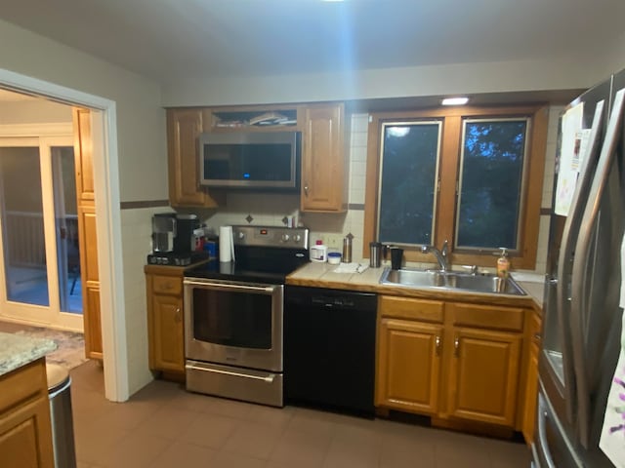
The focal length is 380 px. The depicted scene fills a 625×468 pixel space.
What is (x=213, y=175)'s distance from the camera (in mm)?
2887

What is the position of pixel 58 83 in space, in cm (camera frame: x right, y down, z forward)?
(-142, -84, 213)

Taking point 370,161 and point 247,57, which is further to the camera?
point 370,161

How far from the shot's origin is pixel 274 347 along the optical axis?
256 centimetres

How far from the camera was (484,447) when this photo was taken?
2.27 m

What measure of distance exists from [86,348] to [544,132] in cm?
386

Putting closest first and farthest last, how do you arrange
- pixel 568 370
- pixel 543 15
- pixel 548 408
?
1. pixel 568 370
2. pixel 548 408
3. pixel 543 15

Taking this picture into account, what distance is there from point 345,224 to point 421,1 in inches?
68.3

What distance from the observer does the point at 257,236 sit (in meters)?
3.13

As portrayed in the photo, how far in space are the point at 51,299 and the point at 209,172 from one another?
2538mm

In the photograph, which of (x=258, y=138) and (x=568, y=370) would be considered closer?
(x=568, y=370)

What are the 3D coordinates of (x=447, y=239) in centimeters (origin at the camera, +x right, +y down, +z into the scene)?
(102, 4, 285)

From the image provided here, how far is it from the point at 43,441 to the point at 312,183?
6.70 feet

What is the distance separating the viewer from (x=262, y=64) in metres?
2.46

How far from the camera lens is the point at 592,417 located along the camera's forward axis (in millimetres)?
845

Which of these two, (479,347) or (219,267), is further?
(219,267)

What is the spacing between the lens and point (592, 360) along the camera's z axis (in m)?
0.85

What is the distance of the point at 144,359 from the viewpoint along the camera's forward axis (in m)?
2.88

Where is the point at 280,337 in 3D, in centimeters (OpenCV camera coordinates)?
(-21, 70, 255)

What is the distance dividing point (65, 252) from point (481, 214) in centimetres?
402

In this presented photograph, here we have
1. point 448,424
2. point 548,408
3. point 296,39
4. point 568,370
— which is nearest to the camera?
point 568,370

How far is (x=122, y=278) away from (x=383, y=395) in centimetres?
193

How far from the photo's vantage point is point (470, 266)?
2.81m
